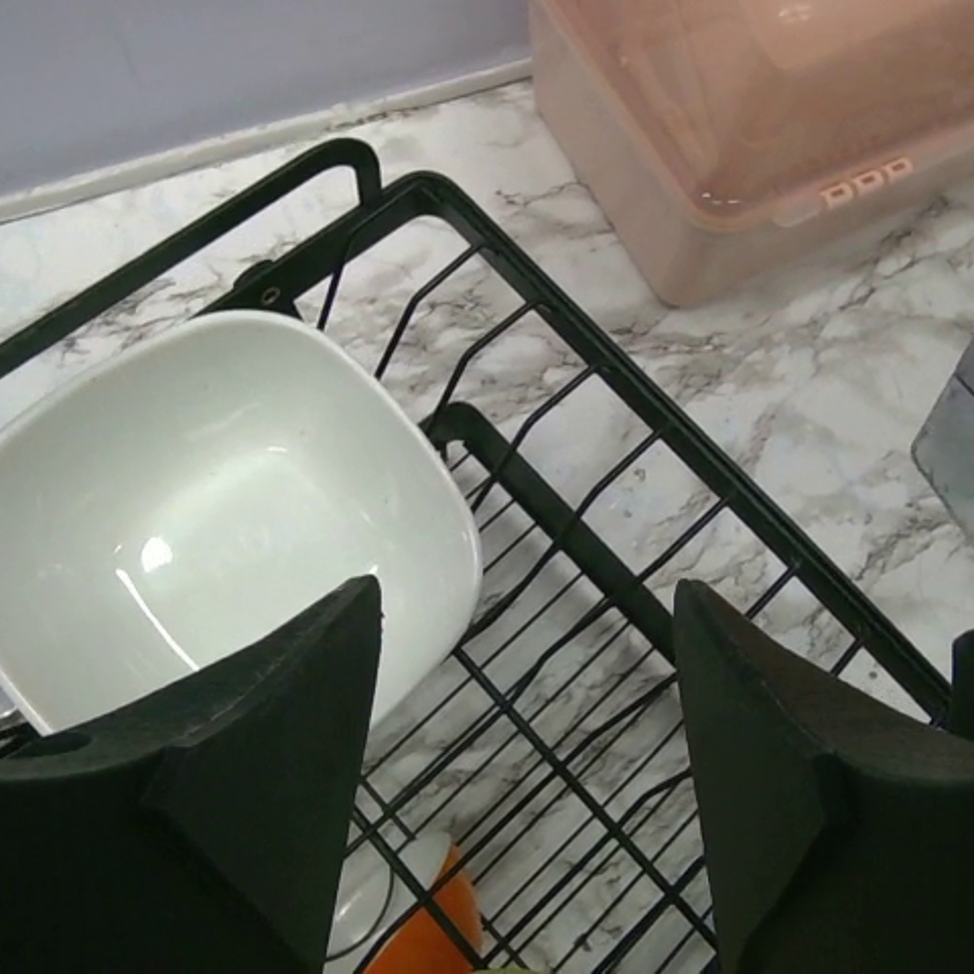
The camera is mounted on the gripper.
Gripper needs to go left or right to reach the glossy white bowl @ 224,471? Left for the glossy white bowl @ 224,471.
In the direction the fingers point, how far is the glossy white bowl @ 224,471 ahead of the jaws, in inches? That'd be 2.3in.
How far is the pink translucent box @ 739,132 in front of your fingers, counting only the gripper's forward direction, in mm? 265mm.
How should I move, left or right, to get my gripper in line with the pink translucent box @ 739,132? Right, I think.
